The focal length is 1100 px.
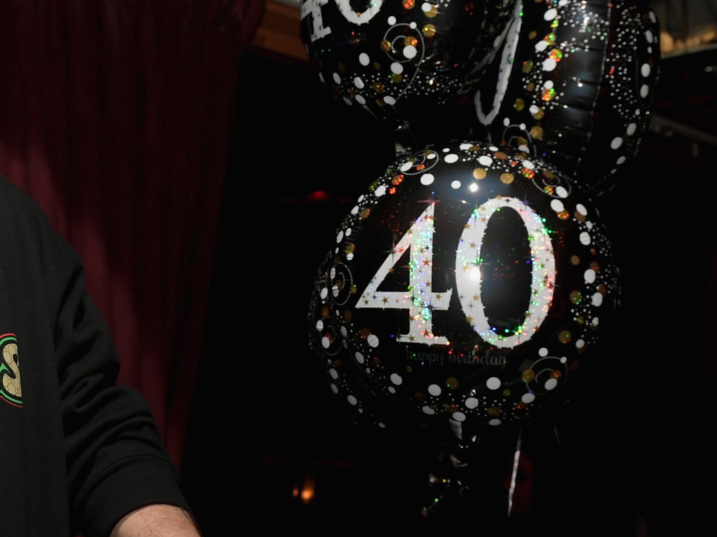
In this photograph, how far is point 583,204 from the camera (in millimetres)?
2013

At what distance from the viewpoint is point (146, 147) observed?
3.02 m

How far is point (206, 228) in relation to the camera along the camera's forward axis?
10.5 feet

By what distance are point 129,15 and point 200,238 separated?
66 centimetres

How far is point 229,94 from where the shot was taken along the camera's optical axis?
129 inches

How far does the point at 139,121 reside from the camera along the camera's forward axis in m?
3.03

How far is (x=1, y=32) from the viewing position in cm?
269

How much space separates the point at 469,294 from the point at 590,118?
56 centimetres

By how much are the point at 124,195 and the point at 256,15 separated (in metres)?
0.76

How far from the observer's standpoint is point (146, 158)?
3016 millimetres

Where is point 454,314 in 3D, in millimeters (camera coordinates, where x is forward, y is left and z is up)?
(1833, -156, -76)

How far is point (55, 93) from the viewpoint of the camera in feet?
9.15

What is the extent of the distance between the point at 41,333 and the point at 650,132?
179 inches

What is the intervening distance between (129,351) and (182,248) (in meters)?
0.37

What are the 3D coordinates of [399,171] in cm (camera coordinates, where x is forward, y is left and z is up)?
(198, -7, 17)

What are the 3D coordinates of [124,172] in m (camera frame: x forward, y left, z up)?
(2.94, 0.63, 0.26)

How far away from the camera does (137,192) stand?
301 cm

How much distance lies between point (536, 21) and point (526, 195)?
0.50m

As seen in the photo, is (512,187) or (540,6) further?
(540,6)
